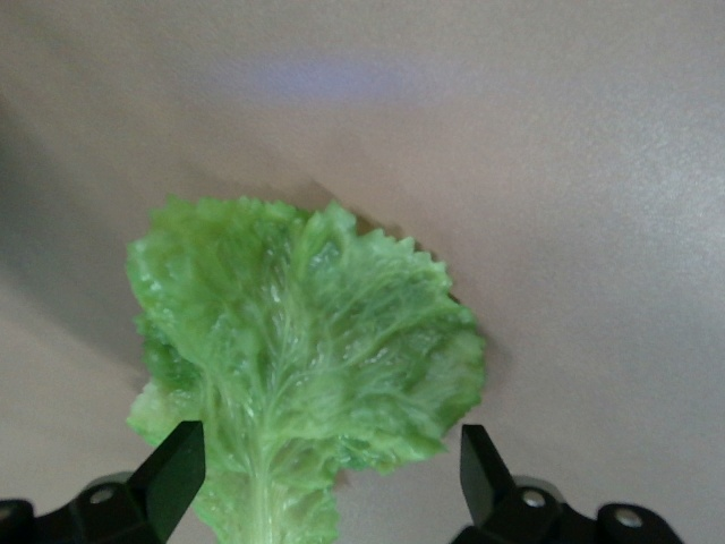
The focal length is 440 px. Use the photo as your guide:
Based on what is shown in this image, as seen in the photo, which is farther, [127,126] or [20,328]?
[20,328]

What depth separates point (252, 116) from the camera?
125 mm

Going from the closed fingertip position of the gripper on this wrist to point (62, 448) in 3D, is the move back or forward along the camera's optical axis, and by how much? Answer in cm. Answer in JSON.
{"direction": "forward", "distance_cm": 3.3}

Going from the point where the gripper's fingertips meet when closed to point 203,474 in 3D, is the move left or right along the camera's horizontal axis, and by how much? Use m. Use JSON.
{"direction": "left", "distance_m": 0.044}

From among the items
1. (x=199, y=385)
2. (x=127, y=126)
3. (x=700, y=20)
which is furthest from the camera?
(x=199, y=385)

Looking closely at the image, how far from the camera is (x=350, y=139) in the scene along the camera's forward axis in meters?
0.124

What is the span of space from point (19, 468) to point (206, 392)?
134mm

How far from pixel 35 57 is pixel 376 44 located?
0.331 ft

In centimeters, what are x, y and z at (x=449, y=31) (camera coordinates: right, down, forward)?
(2.1, -6.1, 11.0)

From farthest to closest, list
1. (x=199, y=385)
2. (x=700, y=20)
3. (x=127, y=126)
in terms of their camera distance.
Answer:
(x=199, y=385), (x=127, y=126), (x=700, y=20)

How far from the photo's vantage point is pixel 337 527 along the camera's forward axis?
0.621ft

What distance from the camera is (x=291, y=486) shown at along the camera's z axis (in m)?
0.156

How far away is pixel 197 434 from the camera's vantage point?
0.144 meters

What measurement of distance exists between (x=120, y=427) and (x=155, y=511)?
0.085 meters

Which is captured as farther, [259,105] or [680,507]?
[680,507]

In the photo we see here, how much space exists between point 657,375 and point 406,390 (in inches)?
3.17

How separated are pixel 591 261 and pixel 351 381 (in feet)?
0.262

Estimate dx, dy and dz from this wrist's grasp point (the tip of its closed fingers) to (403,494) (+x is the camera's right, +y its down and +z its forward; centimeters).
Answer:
(2.6, 2.9, 1.2)

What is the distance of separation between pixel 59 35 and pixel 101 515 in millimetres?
128

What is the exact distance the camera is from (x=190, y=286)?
12.3 centimetres

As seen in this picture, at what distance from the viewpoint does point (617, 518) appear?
0.095 m

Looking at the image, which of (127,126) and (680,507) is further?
(680,507)

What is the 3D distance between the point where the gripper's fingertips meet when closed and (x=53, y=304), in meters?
0.117

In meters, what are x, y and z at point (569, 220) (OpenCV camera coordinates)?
(0.058, -0.015, 0.123)

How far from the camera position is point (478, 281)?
0.135 meters

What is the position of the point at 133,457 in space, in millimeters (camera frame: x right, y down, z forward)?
(-103, 81, 192)

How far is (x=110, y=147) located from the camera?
136mm
